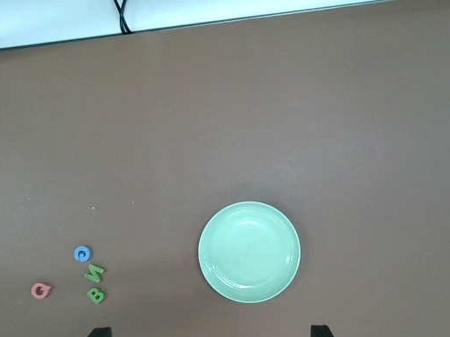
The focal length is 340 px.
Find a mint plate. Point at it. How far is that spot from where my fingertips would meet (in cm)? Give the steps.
Where the fingertips would meet: at (211, 332), depth ≈ 16.4 cm
Mint plate: at (249, 250), depth ≈ 67.2 cm
Forward = object depth - fingertip depth = 67.2 - 16.4 = 50.8 cm
Right of the fingertips ≈ 4.2 cm
Down from the fingertips ≈ 2.2 cm
Distance = √(forward² + right² + down²) = √(50.8² + 4.2² + 2.2²) = 51.0 cm
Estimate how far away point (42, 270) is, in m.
0.679
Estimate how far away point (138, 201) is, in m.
0.676
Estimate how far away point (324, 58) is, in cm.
66.8
